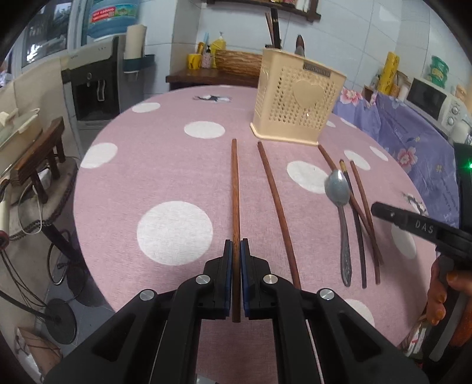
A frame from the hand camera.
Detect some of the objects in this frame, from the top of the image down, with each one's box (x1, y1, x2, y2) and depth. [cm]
1. yellow soap bottle: [210, 32, 226, 68], 84.6 cm
2. beige plastic utensil basket: [250, 48, 346, 145], 24.1 cm
3. brown wicker basket: [215, 50, 262, 77], 68.3 cm
4. yellow cup: [187, 54, 202, 70], 85.2 cm
5. black chopstick: [340, 160, 367, 289], 18.7 cm
6. metal spoon: [325, 170, 352, 287], 21.2 cm

